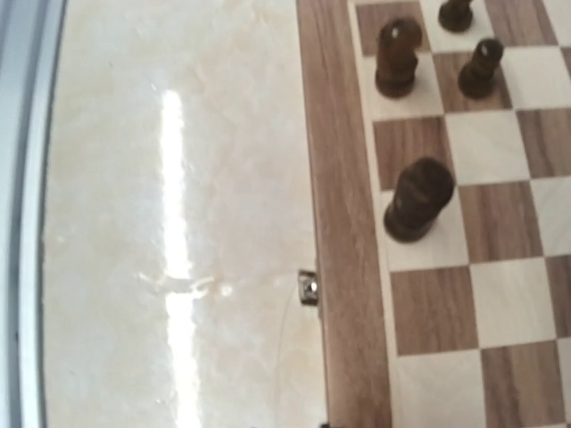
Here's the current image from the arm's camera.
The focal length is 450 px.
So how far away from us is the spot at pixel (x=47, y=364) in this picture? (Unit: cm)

19.4 cm.

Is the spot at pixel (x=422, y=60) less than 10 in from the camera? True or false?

True.

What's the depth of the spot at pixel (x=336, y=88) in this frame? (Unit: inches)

7.3 in.

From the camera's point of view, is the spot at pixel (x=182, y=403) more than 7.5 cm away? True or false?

True.

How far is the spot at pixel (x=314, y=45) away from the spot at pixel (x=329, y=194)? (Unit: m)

0.070 m.

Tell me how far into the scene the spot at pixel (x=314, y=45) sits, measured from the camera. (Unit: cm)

19.3 cm.

